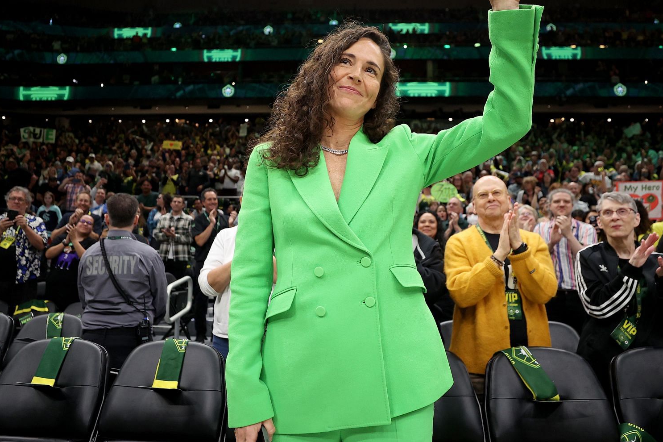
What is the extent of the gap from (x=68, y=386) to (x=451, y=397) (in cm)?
169

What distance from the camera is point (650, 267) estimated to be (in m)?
2.91

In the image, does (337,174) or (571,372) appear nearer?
(337,174)

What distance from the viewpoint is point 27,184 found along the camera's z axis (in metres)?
10.7

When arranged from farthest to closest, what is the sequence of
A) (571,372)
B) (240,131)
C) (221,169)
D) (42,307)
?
(240,131) → (221,169) → (42,307) → (571,372)

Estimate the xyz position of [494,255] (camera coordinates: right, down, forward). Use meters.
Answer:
(0.77, 0.16, 2.90)

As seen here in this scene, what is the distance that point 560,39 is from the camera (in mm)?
23018

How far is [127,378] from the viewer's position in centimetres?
275

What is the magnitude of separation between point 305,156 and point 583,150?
17851 mm

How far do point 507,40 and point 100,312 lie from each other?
119 inches

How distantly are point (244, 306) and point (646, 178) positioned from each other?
11818 millimetres

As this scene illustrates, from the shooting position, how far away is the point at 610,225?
3045 millimetres

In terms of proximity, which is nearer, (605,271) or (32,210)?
(605,271)

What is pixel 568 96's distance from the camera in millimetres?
22140

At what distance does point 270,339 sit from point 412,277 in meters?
0.33

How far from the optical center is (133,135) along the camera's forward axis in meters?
22.3

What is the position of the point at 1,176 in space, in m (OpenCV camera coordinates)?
(-5.74, -0.77, 10.82)

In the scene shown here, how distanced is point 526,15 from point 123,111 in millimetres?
25967

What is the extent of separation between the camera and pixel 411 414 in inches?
49.8

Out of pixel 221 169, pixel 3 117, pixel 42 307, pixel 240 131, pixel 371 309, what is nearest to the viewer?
pixel 371 309

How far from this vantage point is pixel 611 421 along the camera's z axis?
2.52m

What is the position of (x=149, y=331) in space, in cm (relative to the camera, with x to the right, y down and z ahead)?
(-108, 66, 371)

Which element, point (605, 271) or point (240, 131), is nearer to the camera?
point (605, 271)
